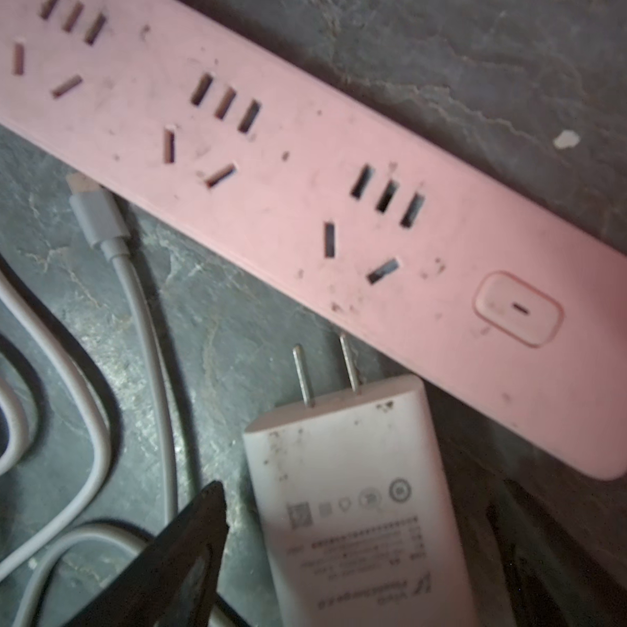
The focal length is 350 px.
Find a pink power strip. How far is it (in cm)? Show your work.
Pixel: (495, 299)
Edge pixels: (230, 260), (331, 88)
Size in the image = √((331 - 230)² + (260 - 88)²) = 199 px
Real size ≈ 4.4 cm
Distance = focal length · real size / size in the image = 350 · 4.4 / 199 = 7.7 cm
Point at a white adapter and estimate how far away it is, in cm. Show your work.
Pixel: (367, 560)
Edge pixels: (259, 514), (443, 472)
Size in the image = √((443 - 259)² + (514 - 472)²) = 189 px
Real size ≈ 4.4 cm
Distance = focal length · real size / size in the image = 350 · 4.4 / 189 = 8.1 cm
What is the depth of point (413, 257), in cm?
8.0
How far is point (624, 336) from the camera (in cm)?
7.9
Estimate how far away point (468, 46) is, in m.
0.109
